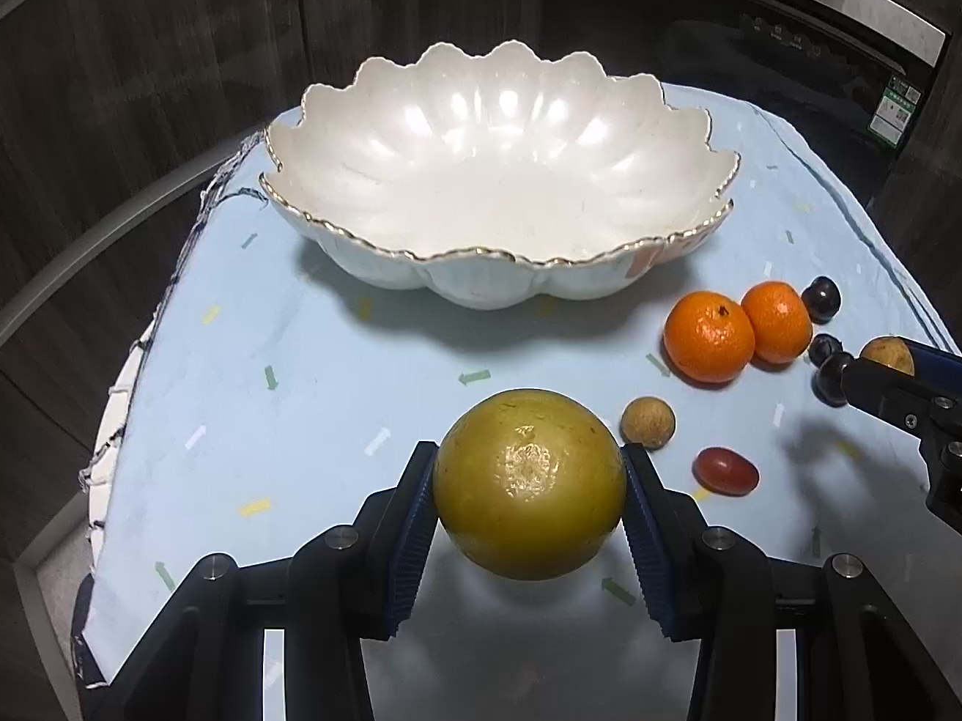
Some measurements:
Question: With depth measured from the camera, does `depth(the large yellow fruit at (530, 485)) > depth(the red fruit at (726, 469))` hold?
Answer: no

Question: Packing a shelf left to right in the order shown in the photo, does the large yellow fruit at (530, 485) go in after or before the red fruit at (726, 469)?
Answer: before

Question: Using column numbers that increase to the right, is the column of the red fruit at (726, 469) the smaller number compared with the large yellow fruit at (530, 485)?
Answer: no

